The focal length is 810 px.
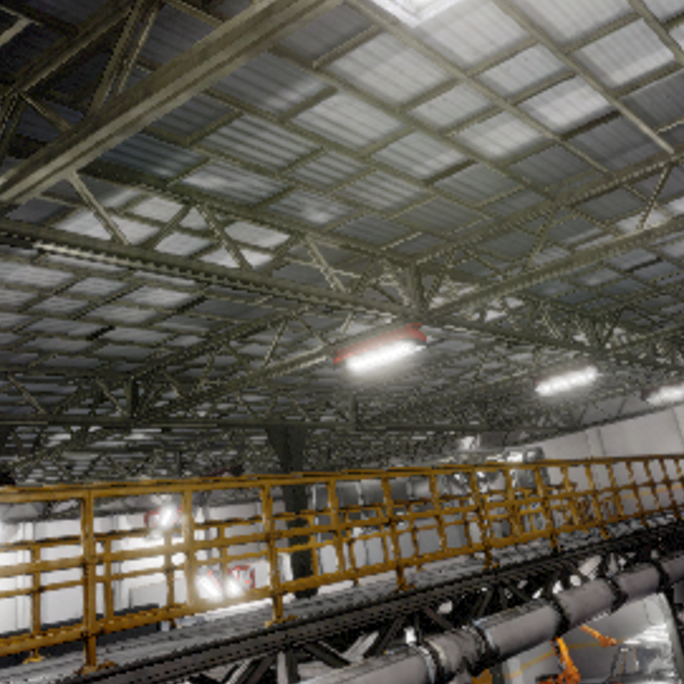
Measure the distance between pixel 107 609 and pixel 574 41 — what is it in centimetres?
911

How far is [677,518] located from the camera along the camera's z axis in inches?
685

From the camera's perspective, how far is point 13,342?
15.1 metres

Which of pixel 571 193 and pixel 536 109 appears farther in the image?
pixel 571 193

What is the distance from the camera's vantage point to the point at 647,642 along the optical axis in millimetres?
18979

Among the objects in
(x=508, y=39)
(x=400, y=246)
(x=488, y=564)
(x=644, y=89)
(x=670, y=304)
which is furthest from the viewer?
(x=670, y=304)

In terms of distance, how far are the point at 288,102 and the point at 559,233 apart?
22.9 ft

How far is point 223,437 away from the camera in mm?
28843

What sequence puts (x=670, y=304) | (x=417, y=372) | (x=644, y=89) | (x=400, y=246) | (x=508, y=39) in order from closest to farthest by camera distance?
(x=508, y=39) → (x=644, y=89) → (x=400, y=246) → (x=670, y=304) → (x=417, y=372)

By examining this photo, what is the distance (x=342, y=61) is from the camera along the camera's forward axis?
7.81 metres

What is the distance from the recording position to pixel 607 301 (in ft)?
62.5

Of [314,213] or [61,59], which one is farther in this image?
[314,213]

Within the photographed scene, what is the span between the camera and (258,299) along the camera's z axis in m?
14.7

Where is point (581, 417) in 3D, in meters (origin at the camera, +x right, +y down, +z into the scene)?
(10.49, 3.02, 35.35)

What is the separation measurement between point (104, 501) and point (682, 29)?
2723 cm

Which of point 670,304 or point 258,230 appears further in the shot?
point 670,304

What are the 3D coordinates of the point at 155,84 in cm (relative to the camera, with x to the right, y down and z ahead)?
(-141, -198, 601)

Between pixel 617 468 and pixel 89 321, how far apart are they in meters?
26.0

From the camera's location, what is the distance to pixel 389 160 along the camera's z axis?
33.2 feet

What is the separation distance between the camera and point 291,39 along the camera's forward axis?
24.1ft

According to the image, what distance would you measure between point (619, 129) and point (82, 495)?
7.69 meters

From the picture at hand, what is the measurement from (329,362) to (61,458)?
36.3 feet

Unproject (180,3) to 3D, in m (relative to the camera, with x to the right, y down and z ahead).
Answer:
(-1.24, -2.63, 5.98)
